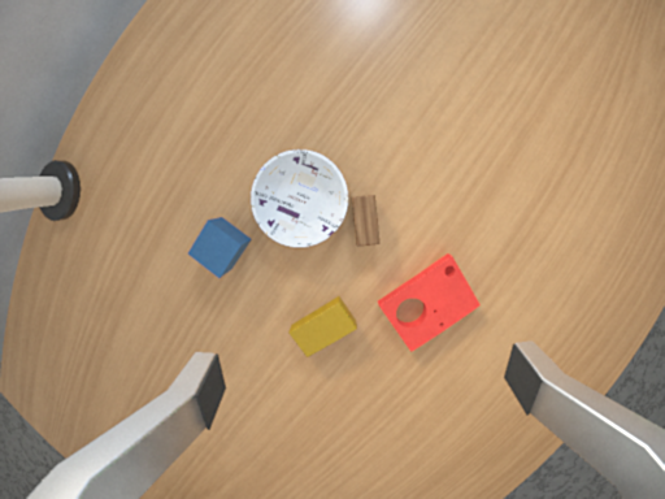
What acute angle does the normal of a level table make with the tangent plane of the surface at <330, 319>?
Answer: 89°.
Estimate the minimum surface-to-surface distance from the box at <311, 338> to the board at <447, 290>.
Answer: 3.5 centimetres.
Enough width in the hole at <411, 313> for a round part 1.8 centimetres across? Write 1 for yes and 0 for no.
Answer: 1
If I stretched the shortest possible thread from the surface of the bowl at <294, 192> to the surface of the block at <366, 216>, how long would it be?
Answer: 0.5 centimetres.
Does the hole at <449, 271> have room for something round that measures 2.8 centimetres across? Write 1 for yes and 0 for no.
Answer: 0
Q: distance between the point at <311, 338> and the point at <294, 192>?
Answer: 17.0 centimetres.
